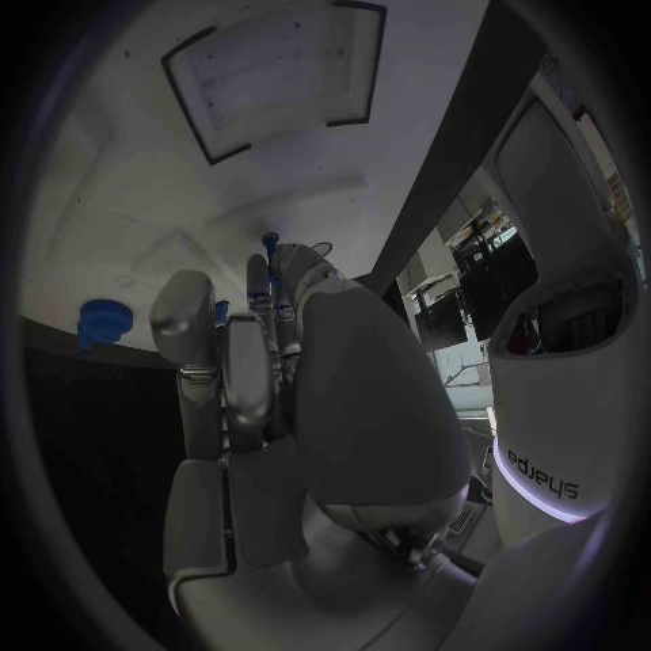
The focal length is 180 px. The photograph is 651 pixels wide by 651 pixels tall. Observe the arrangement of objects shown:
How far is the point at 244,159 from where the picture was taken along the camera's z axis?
0.074m

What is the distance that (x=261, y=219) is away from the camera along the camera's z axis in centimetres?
10.8

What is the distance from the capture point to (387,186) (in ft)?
0.398

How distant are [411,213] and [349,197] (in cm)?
9.3

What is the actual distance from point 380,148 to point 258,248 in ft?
0.345

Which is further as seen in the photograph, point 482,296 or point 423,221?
point 482,296

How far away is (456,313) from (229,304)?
168.9 centimetres

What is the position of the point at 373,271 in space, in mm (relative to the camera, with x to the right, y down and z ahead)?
(85, -69, 281)

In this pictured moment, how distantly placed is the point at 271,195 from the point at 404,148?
0.300 ft

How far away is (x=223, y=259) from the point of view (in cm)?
13.1

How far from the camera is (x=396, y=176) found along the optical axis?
0.376ft

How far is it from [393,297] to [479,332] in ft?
2.257

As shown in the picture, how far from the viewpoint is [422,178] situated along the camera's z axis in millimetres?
121

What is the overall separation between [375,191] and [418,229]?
11.4cm

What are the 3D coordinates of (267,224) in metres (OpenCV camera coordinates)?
(-0.037, -0.056, 0.115)

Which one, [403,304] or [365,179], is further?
[403,304]

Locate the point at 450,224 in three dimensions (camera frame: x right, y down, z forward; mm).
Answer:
(735, -458, 819)

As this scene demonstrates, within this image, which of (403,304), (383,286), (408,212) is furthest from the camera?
(403,304)

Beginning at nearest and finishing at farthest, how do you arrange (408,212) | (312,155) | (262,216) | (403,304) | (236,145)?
(236,145), (312,155), (262,216), (408,212), (403,304)

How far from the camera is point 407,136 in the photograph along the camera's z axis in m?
0.084

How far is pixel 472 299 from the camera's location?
91.6cm

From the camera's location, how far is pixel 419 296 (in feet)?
4.847

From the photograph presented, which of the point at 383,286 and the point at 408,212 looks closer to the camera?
the point at 408,212
